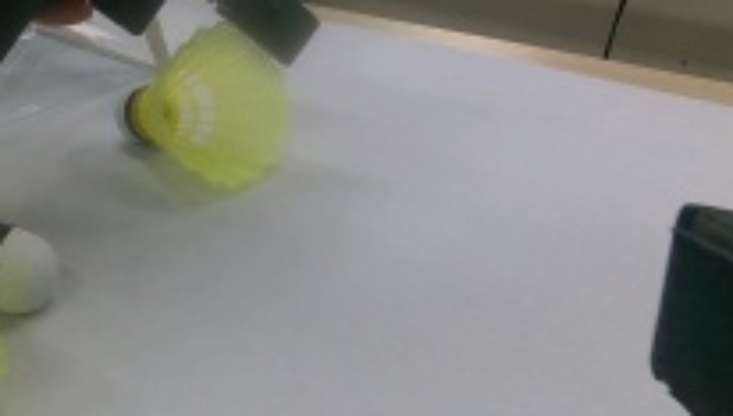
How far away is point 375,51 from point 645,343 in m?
0.283

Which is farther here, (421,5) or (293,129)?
(421,5)

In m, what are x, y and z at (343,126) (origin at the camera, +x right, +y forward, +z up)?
(-0.013, 0.380, 0.040)

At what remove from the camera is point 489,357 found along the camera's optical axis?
237 mm

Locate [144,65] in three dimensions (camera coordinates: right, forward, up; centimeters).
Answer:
(-13.2, 44.2, 8.5)

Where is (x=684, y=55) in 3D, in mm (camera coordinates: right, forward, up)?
(550, 1479, 273)

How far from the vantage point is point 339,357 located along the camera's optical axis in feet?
0.757

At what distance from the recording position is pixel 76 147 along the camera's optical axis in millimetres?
344

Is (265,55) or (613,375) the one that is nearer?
(613,375)

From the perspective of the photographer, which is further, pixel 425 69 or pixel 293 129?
pixel 425 69

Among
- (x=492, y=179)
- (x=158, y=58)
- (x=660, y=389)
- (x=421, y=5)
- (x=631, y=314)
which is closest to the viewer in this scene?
(x=660, y=389)

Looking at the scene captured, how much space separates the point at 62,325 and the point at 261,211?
96 mm

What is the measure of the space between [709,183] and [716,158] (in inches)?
1.17

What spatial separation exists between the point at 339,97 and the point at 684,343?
1.079 ft

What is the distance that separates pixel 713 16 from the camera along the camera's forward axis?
1430mm

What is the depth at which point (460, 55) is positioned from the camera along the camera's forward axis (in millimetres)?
486

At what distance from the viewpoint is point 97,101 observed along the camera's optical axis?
0.398 meters

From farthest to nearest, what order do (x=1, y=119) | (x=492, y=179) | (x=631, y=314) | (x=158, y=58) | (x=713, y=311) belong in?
(x=158, y=58) > (x=1, y=119) > (x=492, y=179) > (x=631, y=314) > (x=713, y=311)

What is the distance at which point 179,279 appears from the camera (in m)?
0.259

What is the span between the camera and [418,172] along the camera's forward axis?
1.118ft

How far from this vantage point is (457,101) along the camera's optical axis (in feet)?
1.373

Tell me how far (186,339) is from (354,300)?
2.22 inches

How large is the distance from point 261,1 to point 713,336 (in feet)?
0.780
